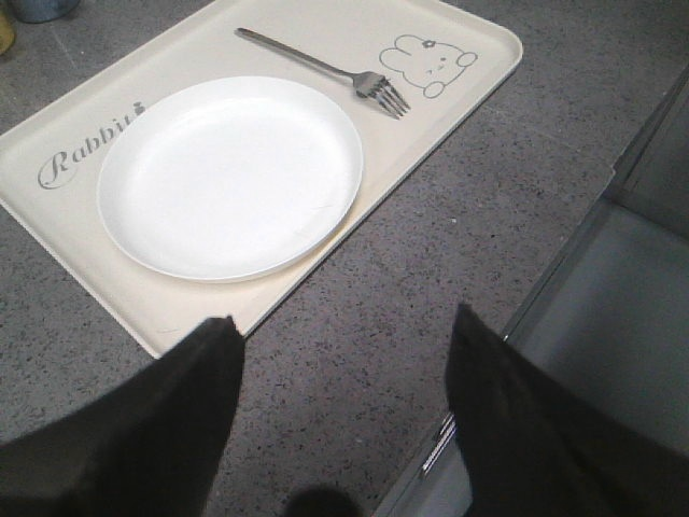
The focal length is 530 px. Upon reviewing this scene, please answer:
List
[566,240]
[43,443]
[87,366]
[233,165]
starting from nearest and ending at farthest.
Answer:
1. [43,443]
2. [87,366]
3. [566,240]
4. [233,165]

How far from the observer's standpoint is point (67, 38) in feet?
1.642

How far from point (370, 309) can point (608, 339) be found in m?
0.889

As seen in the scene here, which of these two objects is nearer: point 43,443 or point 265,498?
point 43,443

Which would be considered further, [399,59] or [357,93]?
[399,59]

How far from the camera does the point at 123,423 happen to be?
0.073 m

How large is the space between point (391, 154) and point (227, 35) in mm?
209

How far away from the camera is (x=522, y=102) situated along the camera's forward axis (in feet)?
1.352

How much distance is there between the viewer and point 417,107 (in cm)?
41.7

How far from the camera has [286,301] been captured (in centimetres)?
33.1

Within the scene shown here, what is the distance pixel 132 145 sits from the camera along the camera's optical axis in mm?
394

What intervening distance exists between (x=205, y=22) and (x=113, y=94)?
11.2 centimetres

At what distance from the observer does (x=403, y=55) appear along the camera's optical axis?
451 mm

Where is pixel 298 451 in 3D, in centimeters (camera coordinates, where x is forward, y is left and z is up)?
(28.2, 2.5, -11.5)

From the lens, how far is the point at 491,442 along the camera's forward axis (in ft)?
0.318

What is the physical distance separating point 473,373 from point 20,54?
540mm

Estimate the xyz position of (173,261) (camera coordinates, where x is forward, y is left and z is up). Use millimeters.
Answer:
(346, 112, -17)
